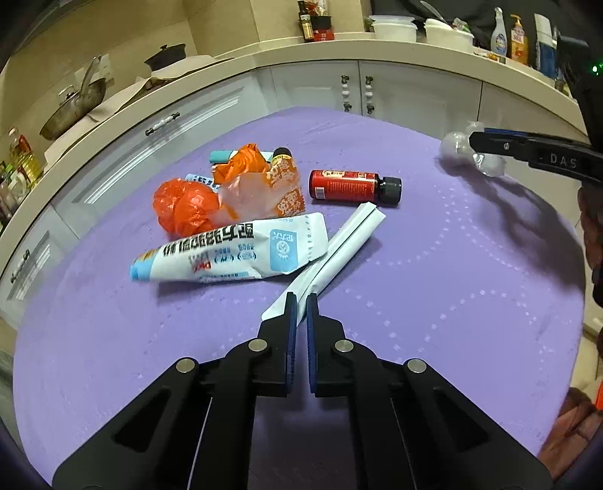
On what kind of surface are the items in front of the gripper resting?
They are resting on a purple surface with a pale dotted pattern.
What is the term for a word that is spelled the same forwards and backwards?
A palindrome.
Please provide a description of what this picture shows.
The picture shows a wide-angle view of a kitchen in which black gripper jaws reach toward a group of packages, a tube and a bottle, while another robotic gripper appears at the right.
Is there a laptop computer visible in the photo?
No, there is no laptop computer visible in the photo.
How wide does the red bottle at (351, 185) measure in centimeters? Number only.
2.3
